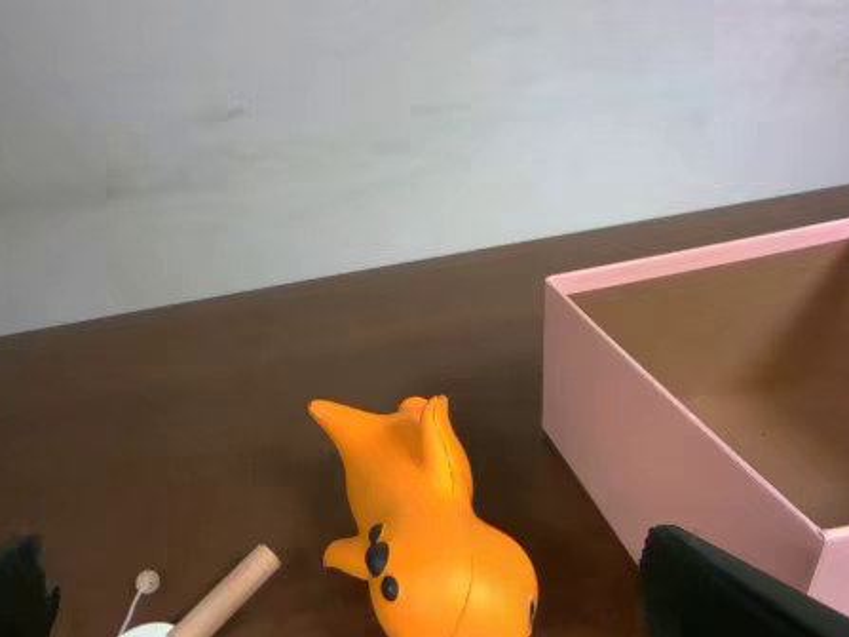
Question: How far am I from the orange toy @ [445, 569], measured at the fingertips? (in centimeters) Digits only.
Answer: 14.1

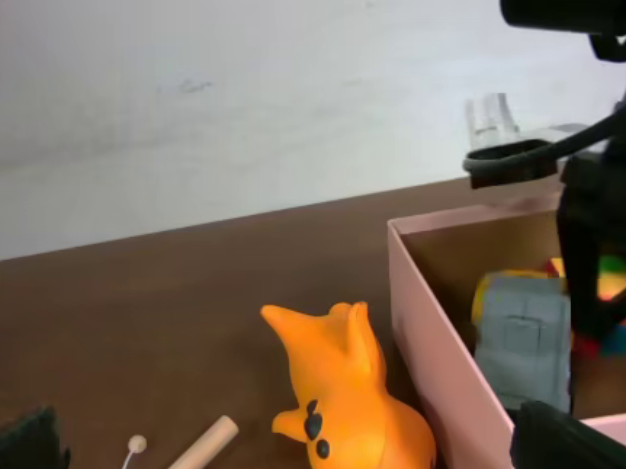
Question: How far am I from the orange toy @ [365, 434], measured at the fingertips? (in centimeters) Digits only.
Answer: 14.1

